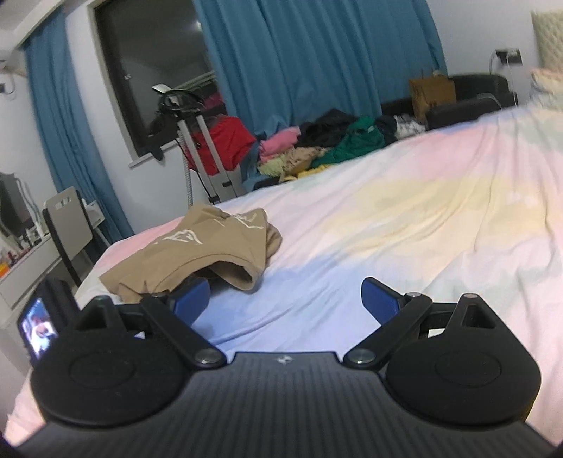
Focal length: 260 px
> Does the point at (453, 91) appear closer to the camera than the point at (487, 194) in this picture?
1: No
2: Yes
1
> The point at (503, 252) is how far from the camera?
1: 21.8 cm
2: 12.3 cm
1
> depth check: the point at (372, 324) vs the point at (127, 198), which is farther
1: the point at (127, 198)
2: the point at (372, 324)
1
